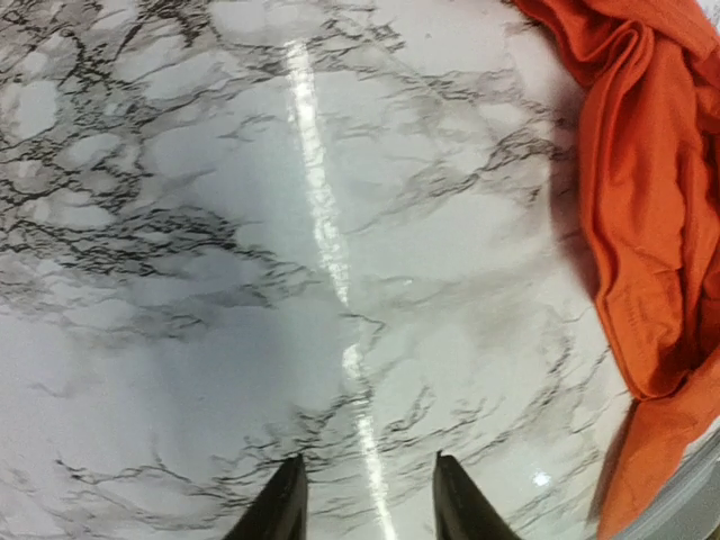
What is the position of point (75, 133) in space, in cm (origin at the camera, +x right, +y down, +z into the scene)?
(-9.9, -4.9, 9.7)

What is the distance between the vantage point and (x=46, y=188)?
0.097 m

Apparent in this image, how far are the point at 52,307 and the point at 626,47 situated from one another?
254 millimetres

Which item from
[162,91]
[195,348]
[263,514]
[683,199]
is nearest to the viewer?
[263,514]

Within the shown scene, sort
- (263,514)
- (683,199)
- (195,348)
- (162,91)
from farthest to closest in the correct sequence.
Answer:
(683,199), (195,348), (162,91), (263,514)

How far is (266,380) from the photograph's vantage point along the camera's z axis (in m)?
0.133

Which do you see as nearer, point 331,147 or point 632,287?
point 331,147

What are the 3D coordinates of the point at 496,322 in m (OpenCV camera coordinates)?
(0.055, 0.019, 0.153)

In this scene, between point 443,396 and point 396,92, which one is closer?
point 396,92

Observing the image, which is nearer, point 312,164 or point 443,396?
point 312,164

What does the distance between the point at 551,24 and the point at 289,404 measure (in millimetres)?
191

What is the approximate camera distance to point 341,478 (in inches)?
5.98

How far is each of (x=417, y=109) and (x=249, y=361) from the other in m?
0.109

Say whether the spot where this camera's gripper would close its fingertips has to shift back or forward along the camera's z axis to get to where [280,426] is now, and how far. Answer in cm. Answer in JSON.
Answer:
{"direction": "forward", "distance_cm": 4.6}

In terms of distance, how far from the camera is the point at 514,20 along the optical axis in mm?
126

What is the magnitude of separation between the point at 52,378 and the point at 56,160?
0.083 metres

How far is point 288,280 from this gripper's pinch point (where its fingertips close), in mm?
68

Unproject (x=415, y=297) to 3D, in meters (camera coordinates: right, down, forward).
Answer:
(0.018, 0.007, 0.141)

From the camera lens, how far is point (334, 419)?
144 mm

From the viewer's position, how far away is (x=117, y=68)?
9.6 centimetres

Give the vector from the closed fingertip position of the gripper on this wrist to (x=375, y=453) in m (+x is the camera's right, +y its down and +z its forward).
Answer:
(0.003, 0.023, 0.060)

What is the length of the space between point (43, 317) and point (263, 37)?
12.9cm

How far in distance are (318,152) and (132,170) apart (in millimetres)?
64

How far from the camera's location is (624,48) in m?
0.118

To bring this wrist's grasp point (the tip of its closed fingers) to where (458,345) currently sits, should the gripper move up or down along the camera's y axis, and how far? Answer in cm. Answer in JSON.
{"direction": "up", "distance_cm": 2.5}

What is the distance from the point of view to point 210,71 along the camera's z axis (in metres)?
0.105

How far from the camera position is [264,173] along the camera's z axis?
4.64 inches
